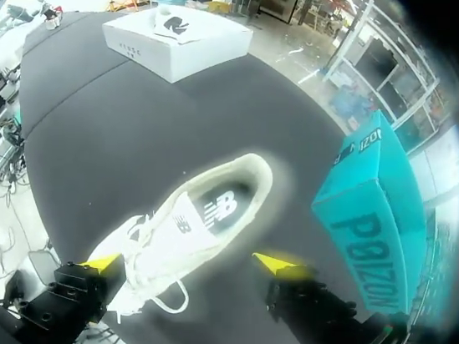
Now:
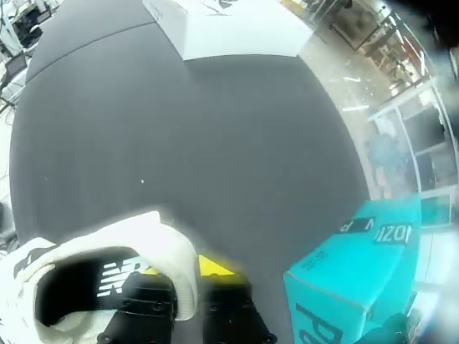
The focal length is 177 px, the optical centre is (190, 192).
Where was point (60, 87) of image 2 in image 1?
[70, 128]
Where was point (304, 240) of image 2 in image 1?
[312, 179]
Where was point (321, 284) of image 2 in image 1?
[339, 191]
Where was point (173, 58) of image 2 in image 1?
[161, 84]
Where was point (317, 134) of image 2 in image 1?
[286, 105]
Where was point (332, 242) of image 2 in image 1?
[332, 172]
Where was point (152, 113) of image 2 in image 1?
[168, 126]
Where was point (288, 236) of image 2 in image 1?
[299, 179]
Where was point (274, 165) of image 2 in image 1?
[267, 135]
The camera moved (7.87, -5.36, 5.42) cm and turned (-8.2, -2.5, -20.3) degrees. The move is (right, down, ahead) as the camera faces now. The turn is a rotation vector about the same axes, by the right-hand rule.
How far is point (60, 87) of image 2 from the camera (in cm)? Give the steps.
Same point in image 1: (70, 128)
Lens distortion: too large to triangulate
Depth by eye ≈ 23.2 cm
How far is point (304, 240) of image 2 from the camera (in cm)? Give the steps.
Same point in image 1: (312, 179)
Lens distortion: too large to triangulate
Depth by eye ≈ 22.4 cm
